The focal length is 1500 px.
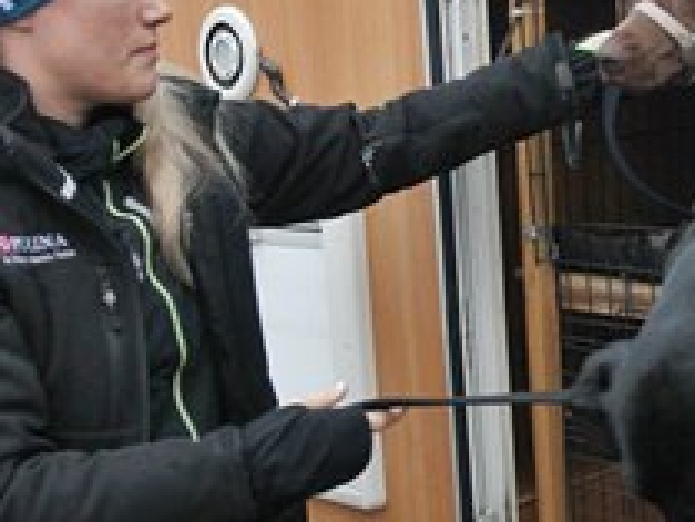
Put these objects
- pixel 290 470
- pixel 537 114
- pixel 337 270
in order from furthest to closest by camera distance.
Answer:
1. pixel 337 270
2. pixel 537 114
3. pixel 290 470

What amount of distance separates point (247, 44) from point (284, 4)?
0.10 metres

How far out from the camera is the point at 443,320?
8.66 feet

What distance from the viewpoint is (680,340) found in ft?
6.38

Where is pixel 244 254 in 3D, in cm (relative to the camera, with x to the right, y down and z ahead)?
(-15, -1, 218)

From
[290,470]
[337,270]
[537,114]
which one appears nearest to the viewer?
[290,470]

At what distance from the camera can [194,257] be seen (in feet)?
6.87

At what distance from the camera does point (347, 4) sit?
2692 millimetres

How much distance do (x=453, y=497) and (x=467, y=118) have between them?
0.73 metres

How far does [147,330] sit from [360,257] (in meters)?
0.84

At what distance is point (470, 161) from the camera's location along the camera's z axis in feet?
8.18

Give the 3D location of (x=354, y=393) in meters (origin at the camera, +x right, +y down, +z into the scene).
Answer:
(0.01, 0.25, 2.85)

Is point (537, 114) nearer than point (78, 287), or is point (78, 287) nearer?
point (78, 287)

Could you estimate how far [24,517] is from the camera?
1.81 meters

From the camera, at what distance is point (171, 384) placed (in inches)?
81.0

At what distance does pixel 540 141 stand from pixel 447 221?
214 mm

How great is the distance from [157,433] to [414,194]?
0.82 m

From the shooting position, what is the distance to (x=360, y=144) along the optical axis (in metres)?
2.41

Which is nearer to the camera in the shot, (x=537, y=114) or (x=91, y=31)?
(x=91, y=31)

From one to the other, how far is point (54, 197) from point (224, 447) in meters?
0.38

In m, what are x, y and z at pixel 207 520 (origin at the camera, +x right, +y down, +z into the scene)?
(-0.17, 0.32, 1.87)

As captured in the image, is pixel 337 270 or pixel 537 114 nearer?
pixel 537 114

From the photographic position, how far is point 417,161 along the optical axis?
2.40 meters
